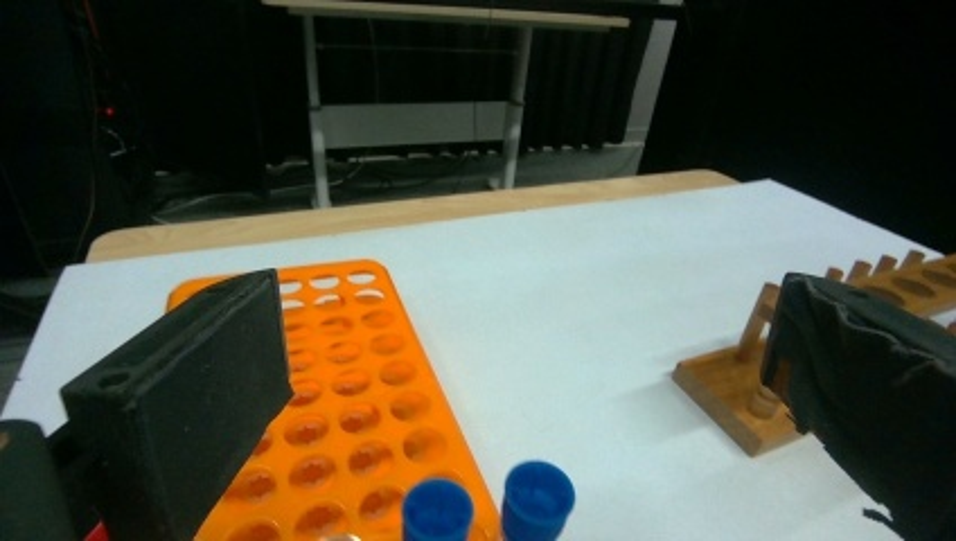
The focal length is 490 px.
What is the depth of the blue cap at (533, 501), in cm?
11.7
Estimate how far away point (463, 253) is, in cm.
43.8
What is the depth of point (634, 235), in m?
0.502
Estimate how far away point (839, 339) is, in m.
0.071
